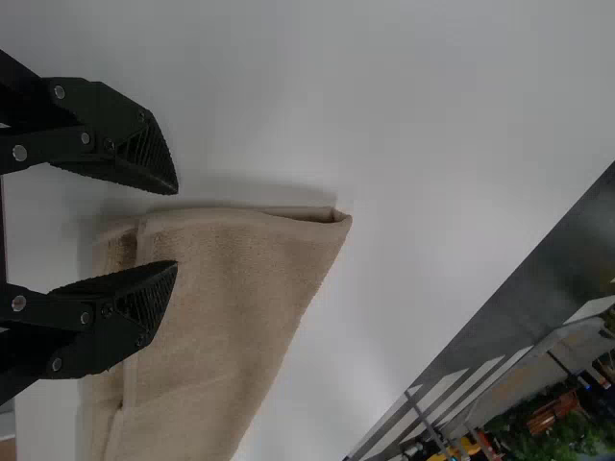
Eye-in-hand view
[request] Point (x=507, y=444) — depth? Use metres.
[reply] 9.68
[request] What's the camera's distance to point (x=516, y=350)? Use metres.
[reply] 5.47
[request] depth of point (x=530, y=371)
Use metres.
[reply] 6.63
